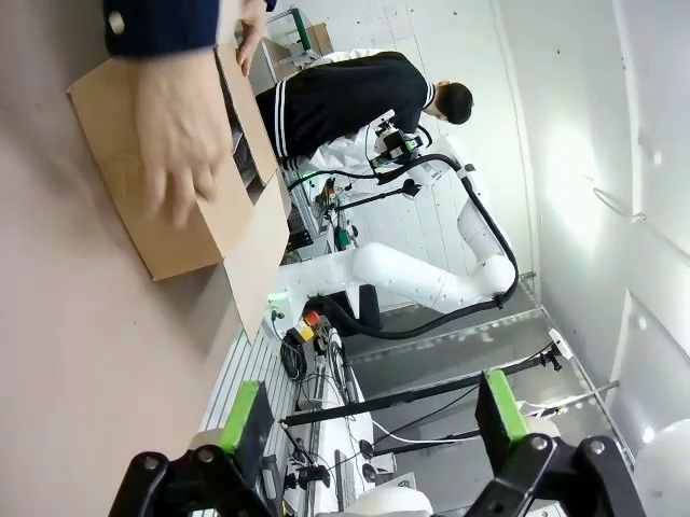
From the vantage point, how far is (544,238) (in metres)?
3.80

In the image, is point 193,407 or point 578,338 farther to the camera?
point 578,338

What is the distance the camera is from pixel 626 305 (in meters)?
2.61

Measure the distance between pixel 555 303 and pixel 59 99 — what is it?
448.4cm

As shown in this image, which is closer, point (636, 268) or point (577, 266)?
point (636, 268)

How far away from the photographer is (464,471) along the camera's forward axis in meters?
2.49

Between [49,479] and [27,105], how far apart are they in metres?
0.33

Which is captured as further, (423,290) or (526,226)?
(526,226)

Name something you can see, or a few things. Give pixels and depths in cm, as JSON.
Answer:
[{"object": "box", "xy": [257, 275], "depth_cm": 52.2}]

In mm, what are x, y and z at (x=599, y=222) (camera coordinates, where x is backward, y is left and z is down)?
(-2785, -2133, -352)

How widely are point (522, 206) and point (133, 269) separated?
4.04m

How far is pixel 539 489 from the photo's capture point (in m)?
0.08

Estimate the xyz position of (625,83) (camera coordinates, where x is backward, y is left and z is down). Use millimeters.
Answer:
(-1957, -1903, -1228)

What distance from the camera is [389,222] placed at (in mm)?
3909

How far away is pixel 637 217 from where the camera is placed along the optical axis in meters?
2.27

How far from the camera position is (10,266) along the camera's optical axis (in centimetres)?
22.7

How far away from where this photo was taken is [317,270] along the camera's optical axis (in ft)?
3.42

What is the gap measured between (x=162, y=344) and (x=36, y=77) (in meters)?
0.33
